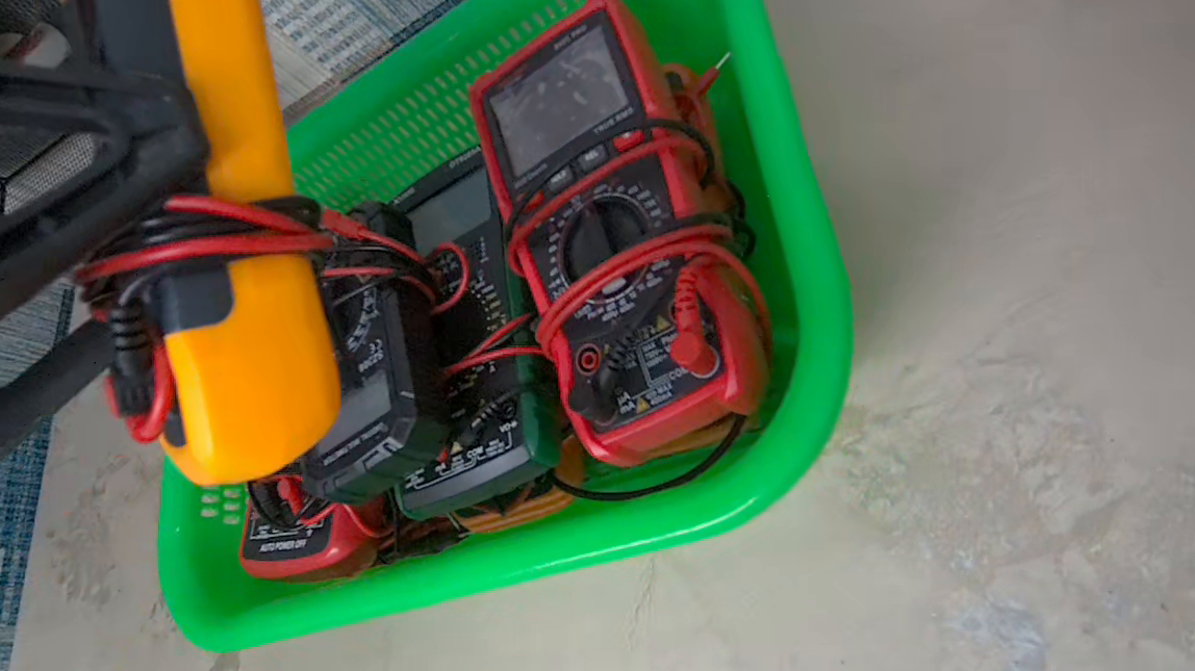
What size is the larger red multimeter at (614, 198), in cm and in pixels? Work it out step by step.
Real size ~ 17.3 cm
Edge pixels: (563, 21), (685, 445)
Size in the image = sqrt((685 - 563)**2 + (445 - 21)**2) = 441 px
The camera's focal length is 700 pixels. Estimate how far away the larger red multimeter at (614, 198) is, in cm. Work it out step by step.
Depth = focal length * real size / size in the image = 700 * 17.3 / 441 = 27.5 cm
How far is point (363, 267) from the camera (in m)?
0.302
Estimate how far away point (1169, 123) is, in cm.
27.5
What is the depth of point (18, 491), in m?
0.729
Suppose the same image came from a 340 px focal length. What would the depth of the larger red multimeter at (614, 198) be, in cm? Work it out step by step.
Depth = focal length * real size / size in the image = 340 * 17.3 / 441 = 13.3 cm
